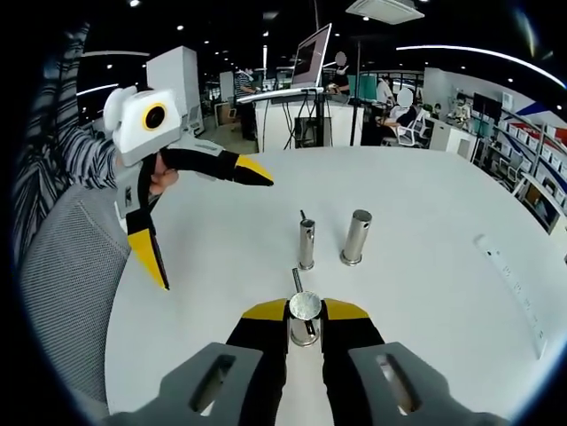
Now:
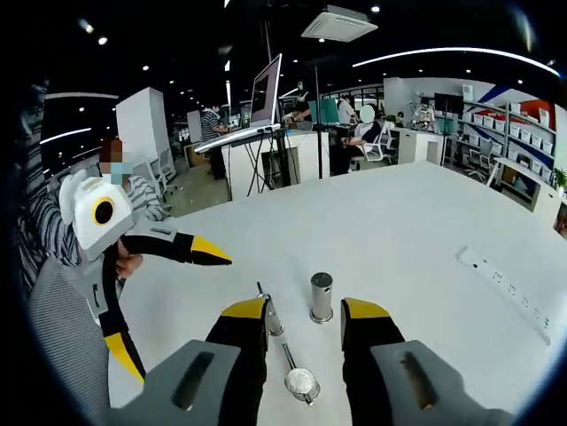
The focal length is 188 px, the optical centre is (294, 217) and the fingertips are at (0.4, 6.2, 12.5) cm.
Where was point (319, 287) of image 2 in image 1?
[359, 221]
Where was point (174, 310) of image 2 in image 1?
[200, 243]
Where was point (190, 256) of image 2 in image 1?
[231, 174]
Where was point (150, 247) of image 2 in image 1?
[191, 161]
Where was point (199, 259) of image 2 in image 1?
[240, 177]
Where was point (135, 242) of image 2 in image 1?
[176, 156]
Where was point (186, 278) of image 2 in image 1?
[217, 210]
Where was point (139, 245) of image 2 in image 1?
[180, 159]
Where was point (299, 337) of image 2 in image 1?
[326, 277]
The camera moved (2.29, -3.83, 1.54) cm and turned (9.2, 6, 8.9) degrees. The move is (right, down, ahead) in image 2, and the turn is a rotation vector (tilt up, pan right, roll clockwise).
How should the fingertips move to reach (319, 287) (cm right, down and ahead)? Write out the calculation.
In image 1: (359, 221)
Lens distortion: too large to triangulate
Depth by eye ~ 15.7 cm
Right of the camera ~ 2.1 cm
Down from the camera ~ 6.2 cm
Offset = (right, down, depth) - fingertips = (2.1, 6.2, 15.7) - (0.4, 6.2, 12.5) = (1.7, 0.0, 3.2) cm
Would closing now pinch that exact spot? no
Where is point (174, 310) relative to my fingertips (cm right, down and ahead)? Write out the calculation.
In image 1: (200, 243)
Lens distortion: too large to triangulate
Depth by eye ~ 20.1 cm
Right of the camera ~ -16.9 cm
Down from the camera ~ 13.1 cm
Offset = (right, down, depth) - fingertips = (-16.9, 13.1, 20.1) - (0.4, 6.2, 12.5) = (-17.3, 6.9, 7.6) cm
Would closing now pinch that exact spot? no
